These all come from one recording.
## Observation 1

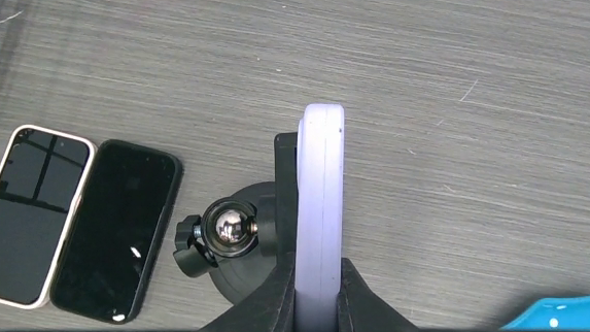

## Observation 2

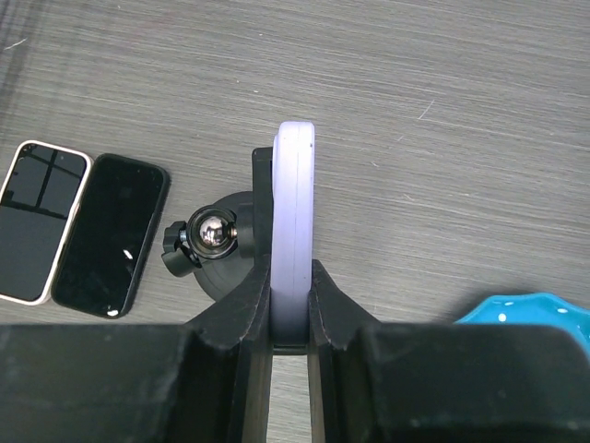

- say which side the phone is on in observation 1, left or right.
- left
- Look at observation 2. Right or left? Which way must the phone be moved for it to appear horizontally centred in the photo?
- right
